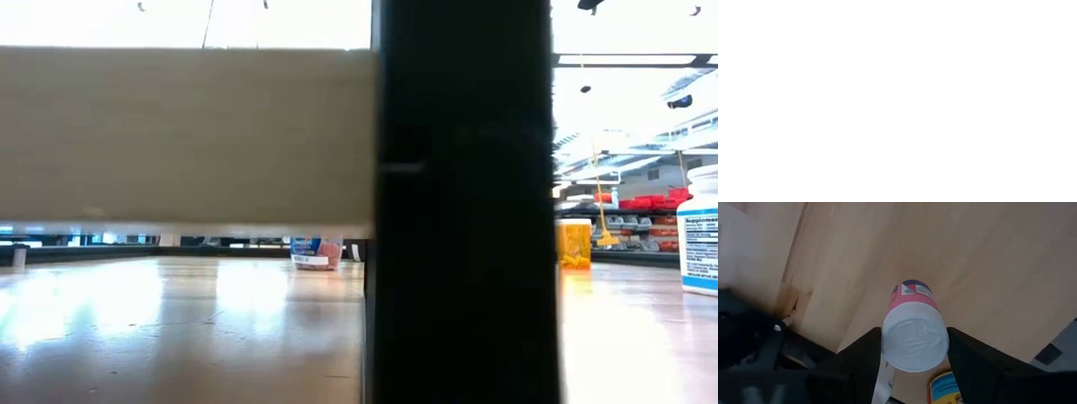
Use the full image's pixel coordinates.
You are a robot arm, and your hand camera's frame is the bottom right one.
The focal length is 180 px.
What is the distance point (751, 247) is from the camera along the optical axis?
0.784ft

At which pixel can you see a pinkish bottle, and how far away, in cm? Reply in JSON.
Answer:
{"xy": [914, 337], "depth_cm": 9.4}

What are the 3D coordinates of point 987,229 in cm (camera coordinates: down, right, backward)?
(-6.8, 8.0, -16.2)

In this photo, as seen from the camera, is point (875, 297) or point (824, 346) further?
point (824, 346)

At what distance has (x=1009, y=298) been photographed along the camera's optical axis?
182 millimetres

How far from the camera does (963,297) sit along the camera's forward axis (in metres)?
0.186

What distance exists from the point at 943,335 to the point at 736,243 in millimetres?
296

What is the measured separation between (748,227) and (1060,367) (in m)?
0.455

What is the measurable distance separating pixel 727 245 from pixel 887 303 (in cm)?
23.6

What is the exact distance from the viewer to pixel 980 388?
7.0 centimetres

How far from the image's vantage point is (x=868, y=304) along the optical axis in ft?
0.656

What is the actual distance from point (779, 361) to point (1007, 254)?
1.089 ft

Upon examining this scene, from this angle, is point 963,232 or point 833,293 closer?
point 963,232

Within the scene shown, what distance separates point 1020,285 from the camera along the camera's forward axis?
0.578ft

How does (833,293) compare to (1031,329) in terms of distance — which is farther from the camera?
(833,293)

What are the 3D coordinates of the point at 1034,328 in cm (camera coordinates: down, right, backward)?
(2.6, 14.3, -19.0)

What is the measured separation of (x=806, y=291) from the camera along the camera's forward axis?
9.97 inches

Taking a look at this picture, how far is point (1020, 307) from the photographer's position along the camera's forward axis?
0.603 feet
